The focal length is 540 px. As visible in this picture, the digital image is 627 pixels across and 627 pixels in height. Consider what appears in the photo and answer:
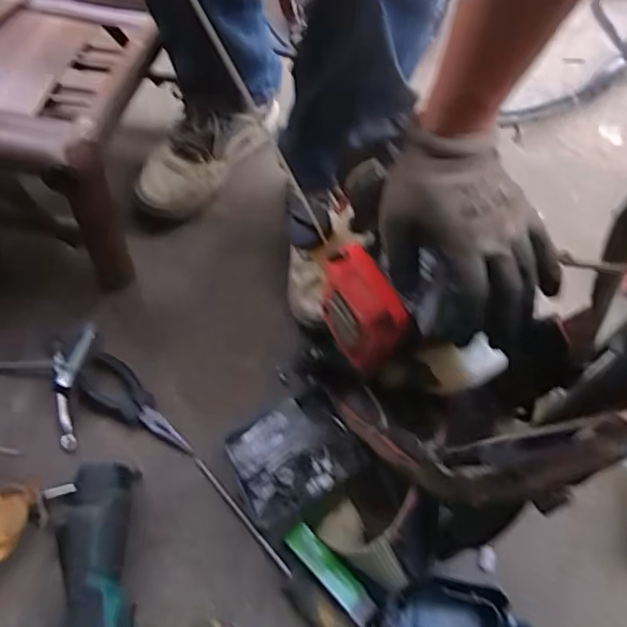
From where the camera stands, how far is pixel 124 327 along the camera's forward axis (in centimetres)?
67.2

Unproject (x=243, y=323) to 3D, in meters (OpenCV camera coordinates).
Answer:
(-0.092, 0.010, 0.705)

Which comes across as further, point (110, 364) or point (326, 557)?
point (110, 364)

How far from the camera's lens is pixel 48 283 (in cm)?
69.8

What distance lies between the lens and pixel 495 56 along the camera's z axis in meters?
0.314

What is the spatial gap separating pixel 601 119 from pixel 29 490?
1209 mm

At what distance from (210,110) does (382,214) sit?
40.1cm

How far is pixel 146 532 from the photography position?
57.3 cm

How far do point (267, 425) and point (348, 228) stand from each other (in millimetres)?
226

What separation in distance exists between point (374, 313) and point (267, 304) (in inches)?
10.61

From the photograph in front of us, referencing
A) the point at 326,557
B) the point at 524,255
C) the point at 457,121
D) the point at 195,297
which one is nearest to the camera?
the point at 457,121

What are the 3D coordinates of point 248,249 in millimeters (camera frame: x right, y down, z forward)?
(-91, -93, 748)

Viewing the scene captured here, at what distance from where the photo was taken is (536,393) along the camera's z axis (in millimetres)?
595

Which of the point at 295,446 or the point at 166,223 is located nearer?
the point at 295,446

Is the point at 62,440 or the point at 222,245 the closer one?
the point at 62,440

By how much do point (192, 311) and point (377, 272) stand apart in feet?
1.022

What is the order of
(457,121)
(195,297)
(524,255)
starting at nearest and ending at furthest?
(457,121) → (524,255) → (195,297)

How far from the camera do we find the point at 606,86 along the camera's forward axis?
46.65 inches

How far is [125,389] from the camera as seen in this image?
0.629 metres

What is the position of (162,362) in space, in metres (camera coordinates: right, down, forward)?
(-0.185, 0.056, 0.662)

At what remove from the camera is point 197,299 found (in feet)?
2.341

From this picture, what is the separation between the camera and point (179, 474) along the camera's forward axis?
601mm

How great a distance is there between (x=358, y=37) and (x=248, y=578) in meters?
0.518
